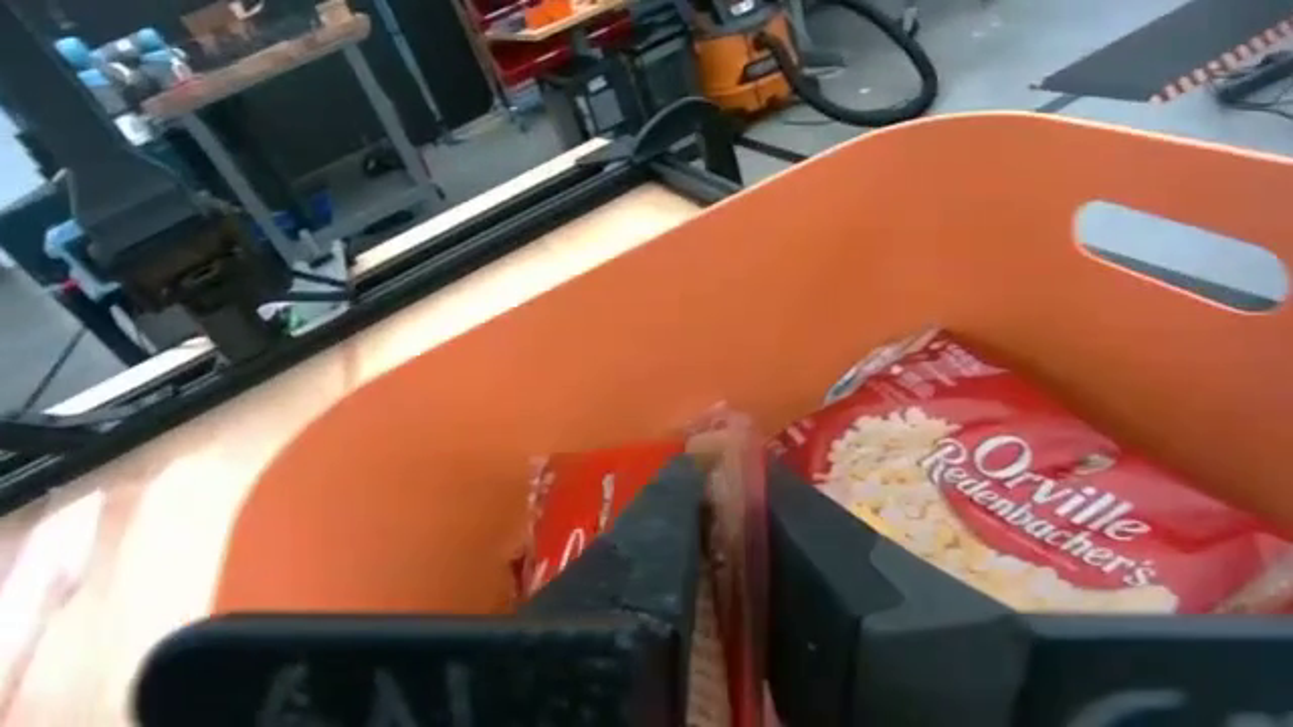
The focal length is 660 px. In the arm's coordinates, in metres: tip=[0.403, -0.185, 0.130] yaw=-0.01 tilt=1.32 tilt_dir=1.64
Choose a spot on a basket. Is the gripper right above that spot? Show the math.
Basket: pixel (904, 235)
Spot straight below the gripper: below the picture
Gap right in the picture ≈ 0.078 m
Gap up in the picture ≈ 0.169 m
Picture right, in the arm's axes = (cos(yaw), sin(yaw)) = (cos(-0.01), sin(-0.01)) = (1.000, -0.010)
Picture up, in the arm's axes = (-sin(yaw), cos(yaw)) = (0.010, 1.000)
Move = gap right × picture right + gap up × picture up = 0.078 × (1.000, -0.010) + 0.169 × (0.010, 1.000) = (0.080, 0.168) m
Goal = tip + move = (0.403, -0.185) + (0.080, 0.168) = (0.483, -0.017) m
Length of the move = √(0.080² + 0.168²) = 0.186 m
Lined up (within 0.02 m)? 0.186 ≥ 0.02, so no
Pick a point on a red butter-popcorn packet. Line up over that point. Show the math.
Red butter-popcorn packet: pixel (940, 445)
Spot straight below the gripper: below the picture
Gap right in the picture ≈ 0.059 m
Gap up in the picture ≈ 0.082 m
Picture right, in the arm's axes = (cos(yaw), sin(yaw)) = (cos(-0.01), sin(-0.01)) = (1.000, -0.010)
Picture up, in the arm's axes = (-sin(yaw), cos(yaw)) = (0.010, 1.000)
Move = gap right × picture right + gap up × picture up = 0.059 × (1.000, -0.010) + 0.082 × (0.010, 1.000) = (0.060, 0.081) m
Goal = tip + move = (0.403, -0.185) + (0.060, 0.081) = (0.463, -0.104) m
Length of the move = √(0.060² + 0.081²) = 0.101 m
Lined up before moving (within 0.02 m)? 0.101 ≥ 0.02, so no
